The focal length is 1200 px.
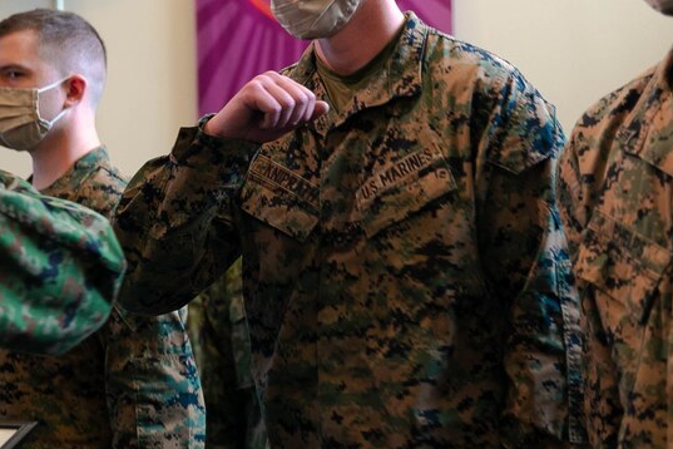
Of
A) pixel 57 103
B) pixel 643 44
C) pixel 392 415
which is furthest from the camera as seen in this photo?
pixel 643 44

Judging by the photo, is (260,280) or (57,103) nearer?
(260,280)

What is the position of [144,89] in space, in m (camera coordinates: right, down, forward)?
(-0.74, -0.52, 4.58)

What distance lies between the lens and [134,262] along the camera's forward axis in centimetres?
204

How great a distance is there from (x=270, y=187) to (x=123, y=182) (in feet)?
2.24

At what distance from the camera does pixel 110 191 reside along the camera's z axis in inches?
102

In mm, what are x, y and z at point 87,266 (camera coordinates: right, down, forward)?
(-309, 52, 1476)

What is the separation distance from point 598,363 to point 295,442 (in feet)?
1.80

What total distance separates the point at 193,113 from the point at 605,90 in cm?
153

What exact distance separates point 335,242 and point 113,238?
1.91 feet

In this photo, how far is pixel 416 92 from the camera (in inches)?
80.3

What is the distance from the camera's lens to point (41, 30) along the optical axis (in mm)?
2873

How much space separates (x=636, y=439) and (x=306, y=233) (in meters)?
0.62

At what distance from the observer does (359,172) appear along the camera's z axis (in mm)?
2042

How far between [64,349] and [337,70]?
0.85 metres

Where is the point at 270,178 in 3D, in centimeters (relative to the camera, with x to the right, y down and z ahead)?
(-12, -8, 208)

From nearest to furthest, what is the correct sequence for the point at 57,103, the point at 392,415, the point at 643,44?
the point at 392,415 → the point at 57,103 → the point at 643,44

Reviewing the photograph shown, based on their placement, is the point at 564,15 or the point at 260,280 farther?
the point at 564,15

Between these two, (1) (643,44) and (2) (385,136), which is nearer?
(2) (385,136)

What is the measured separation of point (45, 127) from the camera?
2765mm

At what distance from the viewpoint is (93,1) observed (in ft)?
15.0

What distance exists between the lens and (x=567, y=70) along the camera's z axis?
14.5 feet

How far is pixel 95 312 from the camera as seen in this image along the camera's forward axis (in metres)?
1.49
